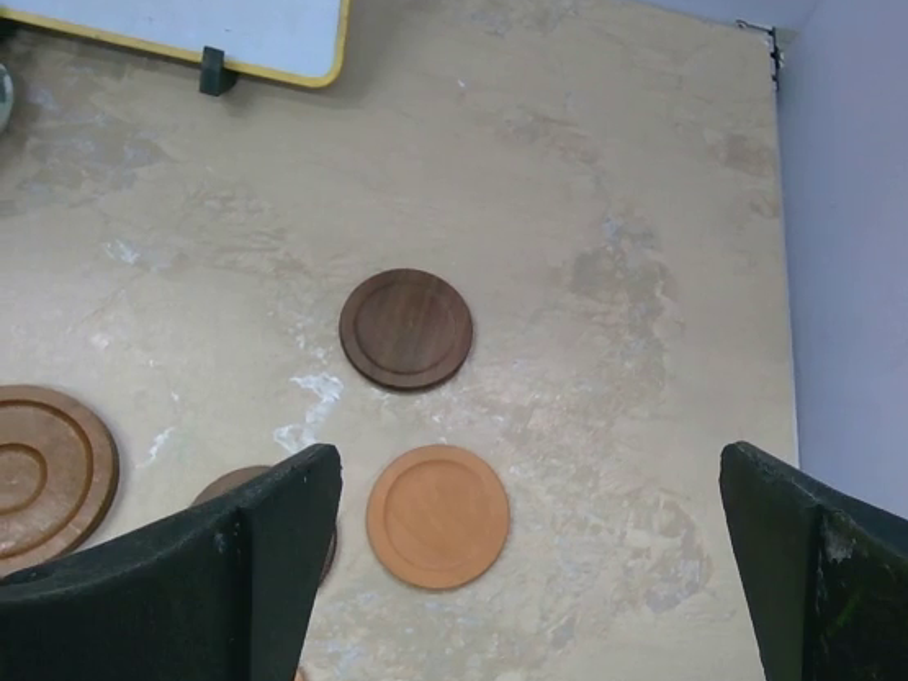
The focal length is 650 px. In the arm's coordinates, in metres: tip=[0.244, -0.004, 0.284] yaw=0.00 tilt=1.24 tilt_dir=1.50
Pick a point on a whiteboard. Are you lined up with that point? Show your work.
Whiteboard: at (282, 33)
Spot straight below the gripper: (447, 555)
Error right in the picture ≈ -0.135 m
Error up in the picture ≈ 0.355 m
Picture right, in the arm's axes = (cos(yaw), sin(yaw)) = (cos(0.00), sin(0.00)) = (1.000, 0.000)
Picture up, in the arm's axes = (-sin(yaw), cos(yaw)) = (0.000, 1.000)
Move = error right × picture right + error up × picture up = -0.135 × (1.000, 0.000) + 0.355 × (0.000, 1.000) = (-0.135, 0.355) m
New position = tip + move = (0.244, -0.004) + (-0.135, 0.355) = (0.109, 0.351) m
Length of the move = √((-0.135)² + 0.355²) = 0.380 m
Lined up (within 0.02 m)? 0.380 ≥ 0.02, so no
